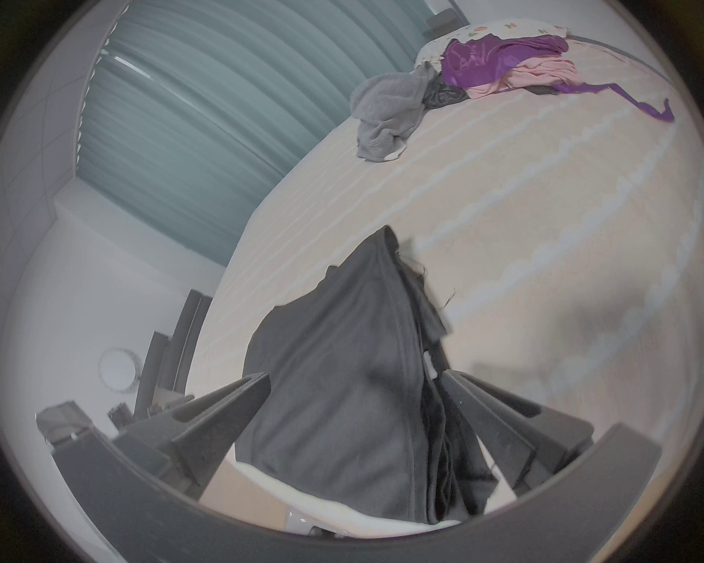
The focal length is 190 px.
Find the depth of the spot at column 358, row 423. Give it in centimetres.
12.4 centimetres

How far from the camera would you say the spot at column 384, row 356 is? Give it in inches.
5.5 inches

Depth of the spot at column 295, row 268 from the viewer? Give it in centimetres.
33.9 centimetres

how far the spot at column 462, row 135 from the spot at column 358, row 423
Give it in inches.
14.1 inches

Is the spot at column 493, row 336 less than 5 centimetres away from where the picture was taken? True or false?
False

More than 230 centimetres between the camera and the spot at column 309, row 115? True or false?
False

